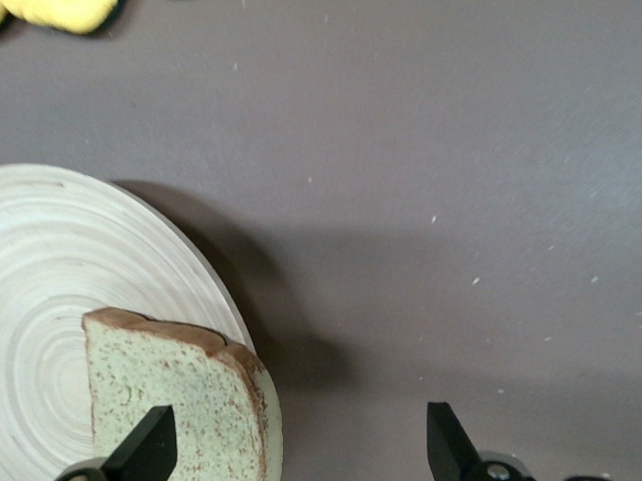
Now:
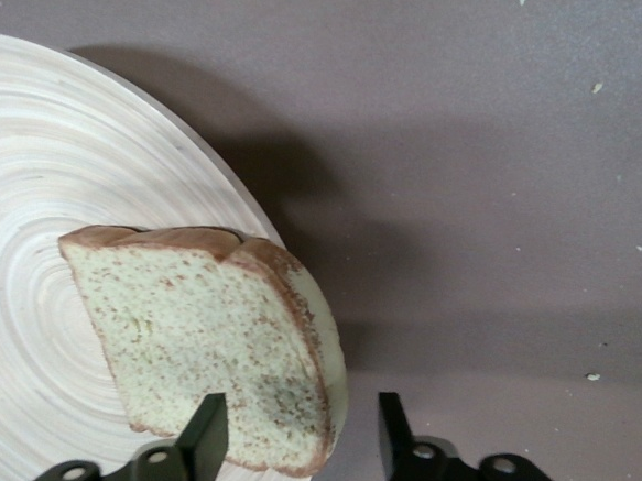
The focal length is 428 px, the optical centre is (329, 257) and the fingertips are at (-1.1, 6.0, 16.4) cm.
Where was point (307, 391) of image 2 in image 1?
[252, 461]
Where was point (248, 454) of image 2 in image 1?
out of view
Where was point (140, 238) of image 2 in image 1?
[151, 327]
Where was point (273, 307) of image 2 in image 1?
[240, 395]
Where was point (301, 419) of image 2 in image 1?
out of view
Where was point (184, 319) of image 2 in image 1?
[171, 393]
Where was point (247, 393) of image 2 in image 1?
[206, 458]
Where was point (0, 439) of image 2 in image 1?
out of view
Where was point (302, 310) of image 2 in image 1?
[259, 401]
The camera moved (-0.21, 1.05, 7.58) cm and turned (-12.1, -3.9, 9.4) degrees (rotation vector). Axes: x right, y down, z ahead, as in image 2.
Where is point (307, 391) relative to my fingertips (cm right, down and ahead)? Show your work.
In image 1: (252, 461)
Lens distortion: small, but there's too little parallax to triangulate reliably
Depth by eye ≈ 16.1 cm
Right of the camera = (x - centre x) · depth / focal length = (307 - 329) · 16.1 / 428 = -0.8 cm
Down from the camera = (y - centre y) · depth / focal length = (391 - 257) · 16.1 / 428 = 5.0 cm
Offset = (right, down, depth) - fingertips = (-0.8, 5.0, 16.1) - (-1.1, 6.0, 16.4) = (0.3, -1.0, -0.3) cm
Between the fingers? yes
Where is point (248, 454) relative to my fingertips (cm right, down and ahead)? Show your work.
In image 1: out of view, so can't triangulate
Depth by eye ≈ 19.0 cm
Right of the camera = (x - centre x) · depth / focal length = (248 - 329) · 19.0 / 428 = -3.6 cm
Down from the camera = (y - centre y) · depth / focal length = (454 - 257) · 19.0 / 428 = 8.7 cm
Offset = (right, down, depth) - fingertips = (-3.6, 8.7, 19.0) - (-1.1, 6.0, 16.4) = (-2.5, 2.7, 2.6) cm
Between the fingers? no
